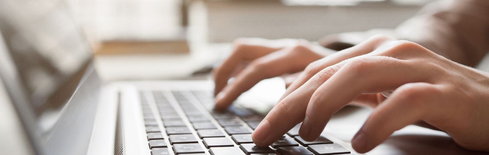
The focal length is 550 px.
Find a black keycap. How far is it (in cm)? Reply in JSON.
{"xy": [315, 142], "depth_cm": 22.6}
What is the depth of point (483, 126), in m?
0.214
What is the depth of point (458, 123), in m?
0.213
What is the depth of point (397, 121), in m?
0.198
